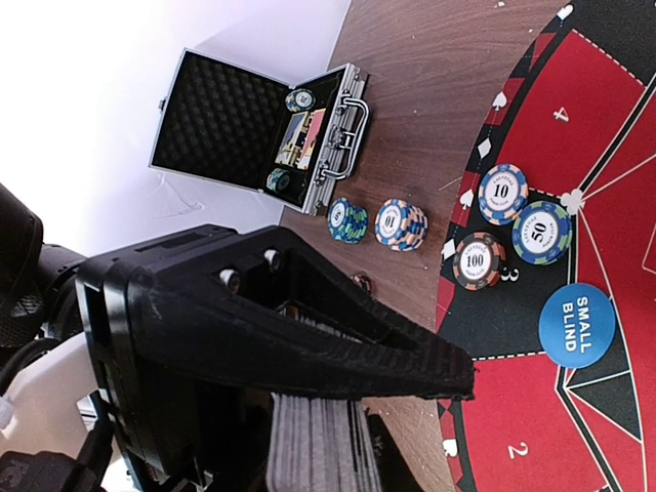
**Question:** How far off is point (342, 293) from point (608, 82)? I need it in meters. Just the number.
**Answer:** 0.22

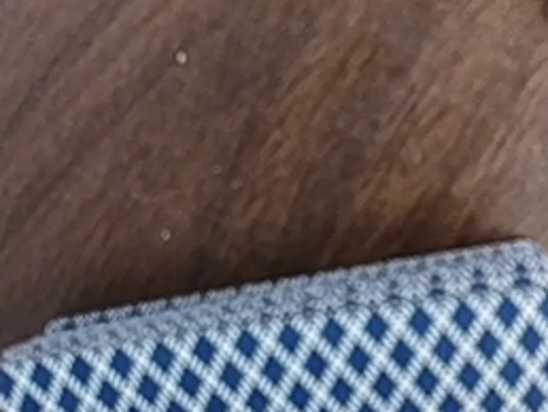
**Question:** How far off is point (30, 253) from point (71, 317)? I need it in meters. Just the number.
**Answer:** 0.01

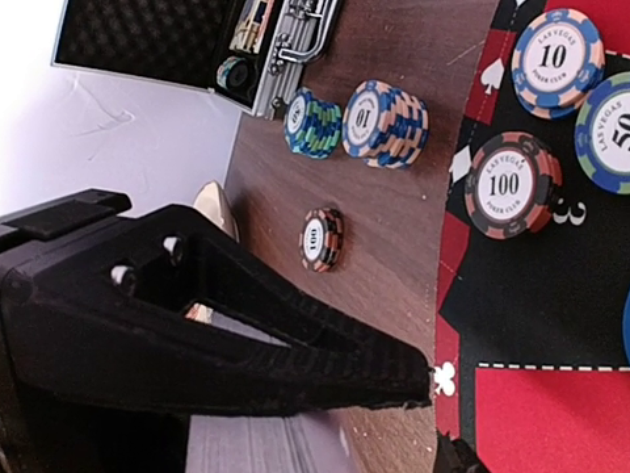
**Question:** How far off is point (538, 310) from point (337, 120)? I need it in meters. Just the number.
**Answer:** 0.19

